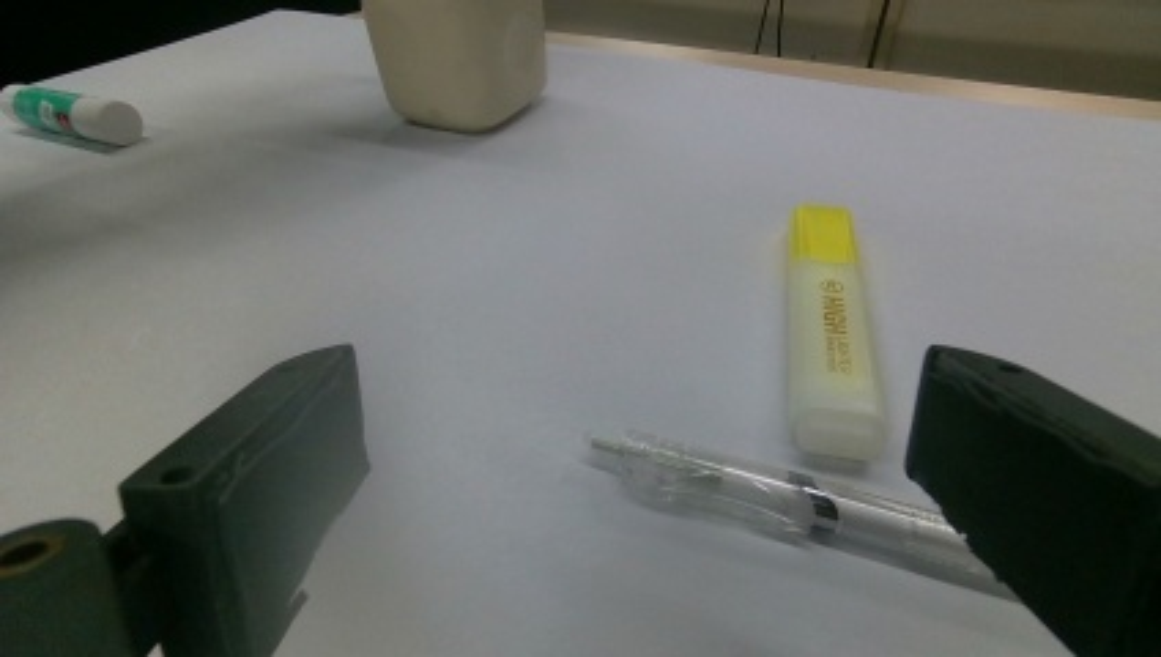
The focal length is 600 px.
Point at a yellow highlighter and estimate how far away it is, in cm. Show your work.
Location: (833, 329)
Edges: (787, 338), (874, 338)
Size in pixels = 874 - 787 = 87 px
Actual size ~ 2.5 cm
Distance = focal length * actual size / size in pixels = 600 * 2.5 / 87 = 17.2 cm
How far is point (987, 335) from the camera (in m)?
0.196
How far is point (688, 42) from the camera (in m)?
1.503
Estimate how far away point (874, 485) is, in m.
0.153
